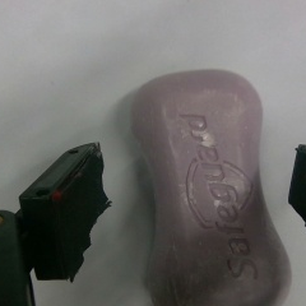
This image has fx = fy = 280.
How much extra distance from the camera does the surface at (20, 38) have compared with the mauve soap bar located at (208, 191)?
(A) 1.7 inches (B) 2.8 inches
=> (A) 1.7 inches
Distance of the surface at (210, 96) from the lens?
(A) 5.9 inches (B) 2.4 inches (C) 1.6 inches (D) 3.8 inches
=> (D) 3.8 inches
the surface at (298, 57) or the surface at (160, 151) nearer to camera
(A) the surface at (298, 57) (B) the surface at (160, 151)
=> (B) the surface at (160, 151)
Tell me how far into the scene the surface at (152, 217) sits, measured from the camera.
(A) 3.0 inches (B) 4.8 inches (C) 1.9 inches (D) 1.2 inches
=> (B) 4.8 inches
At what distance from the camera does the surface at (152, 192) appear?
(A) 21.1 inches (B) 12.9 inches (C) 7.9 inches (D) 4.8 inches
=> (D) 4.8 inches
